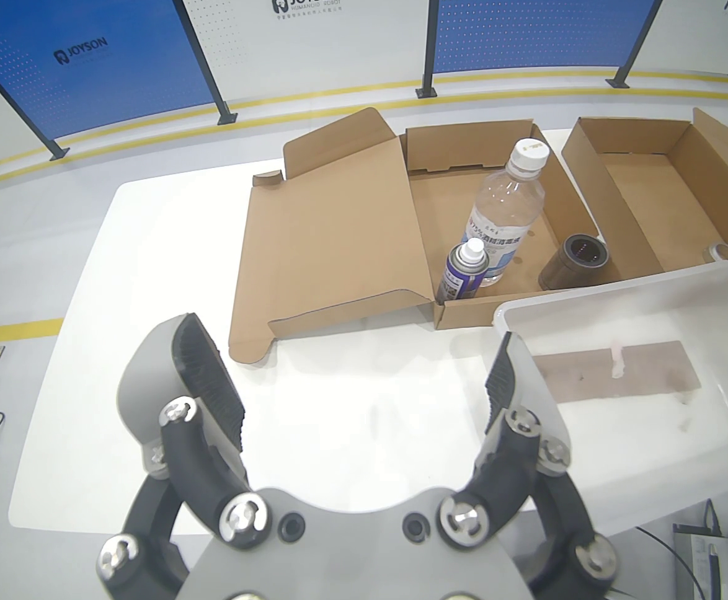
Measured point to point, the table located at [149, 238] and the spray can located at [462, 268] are 52.1 cm apart.
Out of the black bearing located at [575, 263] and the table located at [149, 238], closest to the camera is the black bearing.
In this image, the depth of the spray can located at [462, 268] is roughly 31.5 cm.
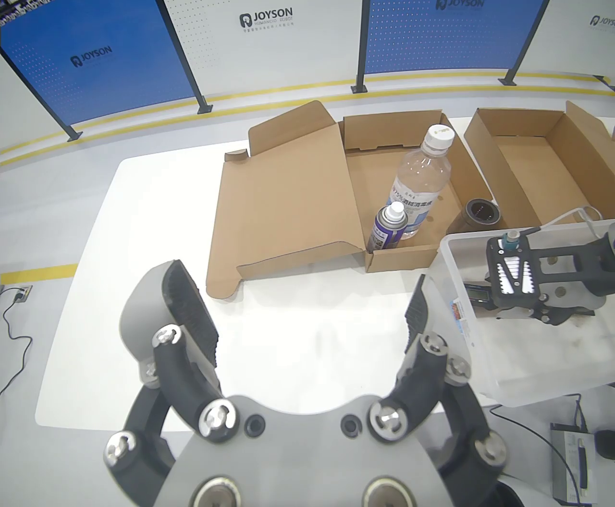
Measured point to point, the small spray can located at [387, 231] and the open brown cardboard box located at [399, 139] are 29.8 cm apart.
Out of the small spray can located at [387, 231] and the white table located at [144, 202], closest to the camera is the small spray can.
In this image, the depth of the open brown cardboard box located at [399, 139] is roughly 48.9 cm.
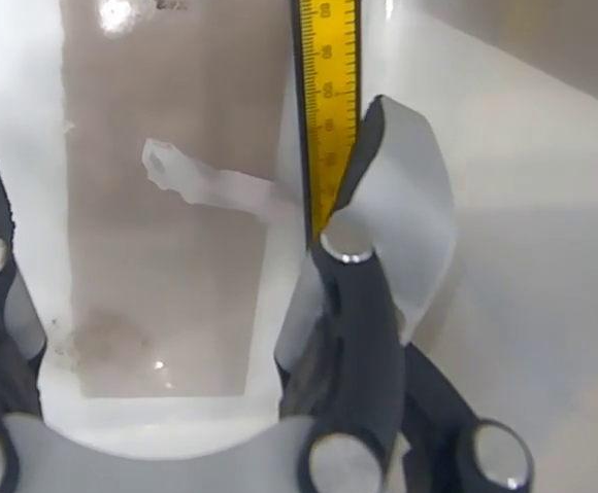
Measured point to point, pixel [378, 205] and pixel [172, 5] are 6.5 cm apart.
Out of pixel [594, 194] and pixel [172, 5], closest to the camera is pixel [172, 5].
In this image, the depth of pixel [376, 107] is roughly 11.0 cm.
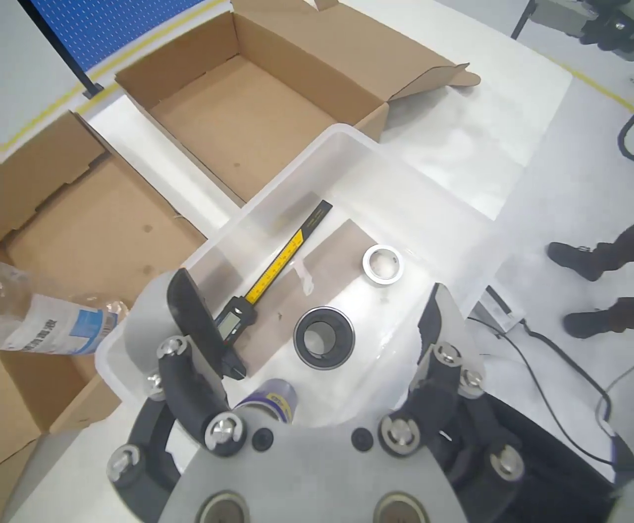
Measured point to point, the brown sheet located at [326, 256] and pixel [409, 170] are 12.9 cm apart.
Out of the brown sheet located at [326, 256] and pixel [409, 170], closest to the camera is pixel [409, 170].
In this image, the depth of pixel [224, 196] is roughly 31.8 cm.
